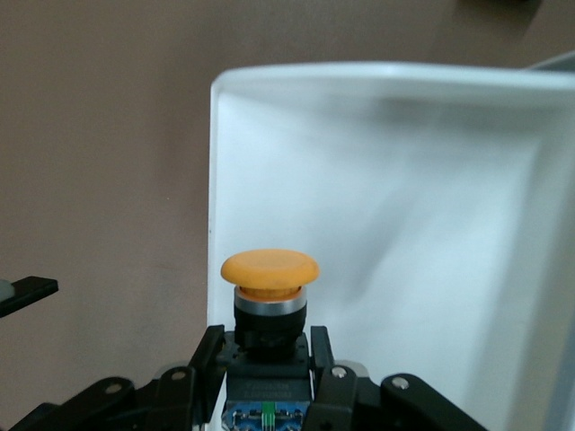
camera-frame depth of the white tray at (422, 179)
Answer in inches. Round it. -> around 8 inches
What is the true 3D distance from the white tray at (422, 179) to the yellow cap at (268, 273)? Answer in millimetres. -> around 115 millimetres
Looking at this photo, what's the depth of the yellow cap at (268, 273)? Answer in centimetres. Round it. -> around 13 centimetres
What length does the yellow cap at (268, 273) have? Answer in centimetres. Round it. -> around 4 centimetres
